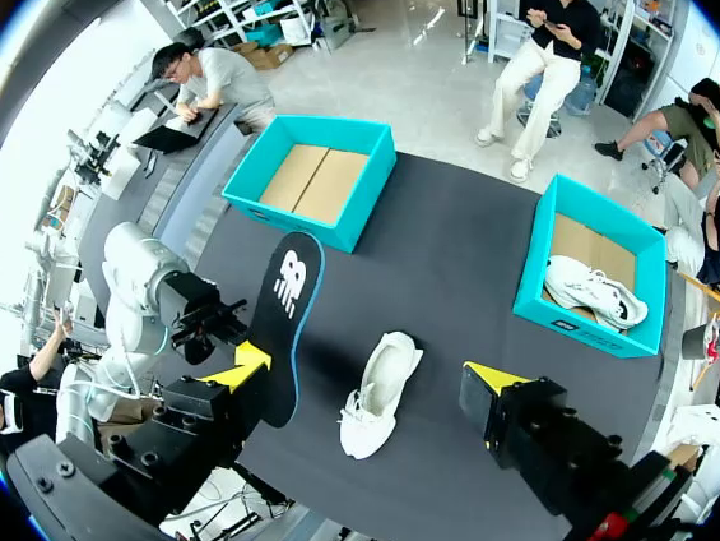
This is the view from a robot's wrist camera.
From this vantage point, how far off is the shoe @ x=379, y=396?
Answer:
~45.5 centimetres
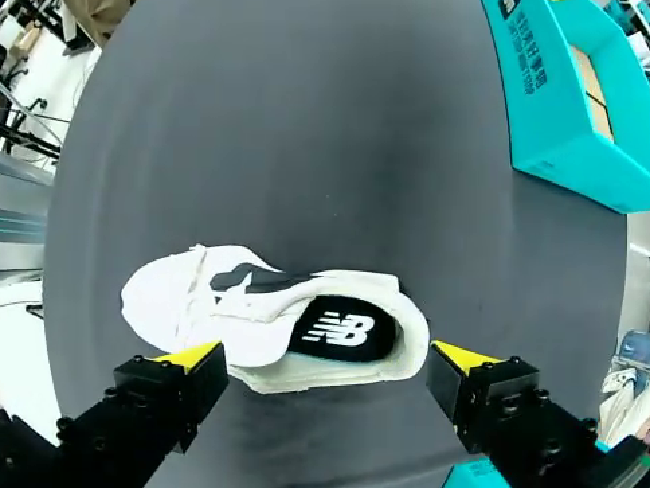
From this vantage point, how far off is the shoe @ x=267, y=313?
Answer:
~17.5 centimetres
